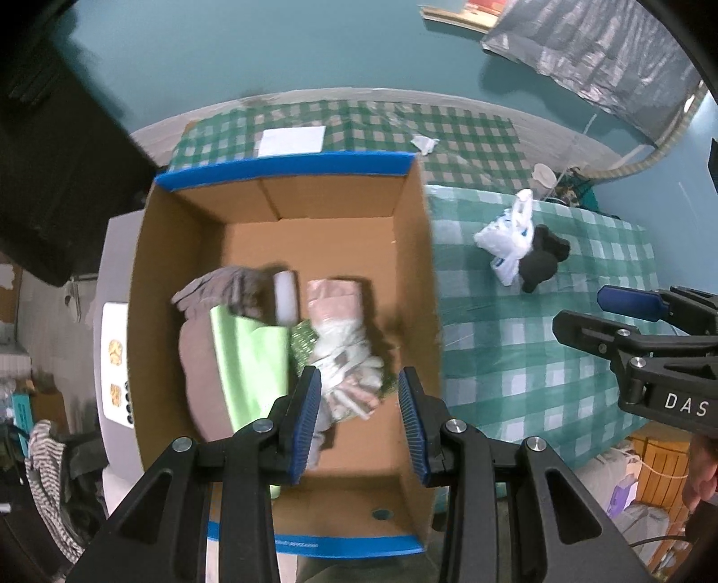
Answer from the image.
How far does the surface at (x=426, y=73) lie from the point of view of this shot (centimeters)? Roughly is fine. 58 cm
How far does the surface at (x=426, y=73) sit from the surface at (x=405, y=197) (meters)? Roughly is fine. 0.70 m
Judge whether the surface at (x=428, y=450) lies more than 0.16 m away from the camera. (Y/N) N
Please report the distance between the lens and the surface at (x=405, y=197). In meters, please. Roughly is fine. 0.22 m
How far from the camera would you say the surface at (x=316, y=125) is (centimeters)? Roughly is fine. 68 cm
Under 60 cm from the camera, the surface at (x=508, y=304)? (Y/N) Y
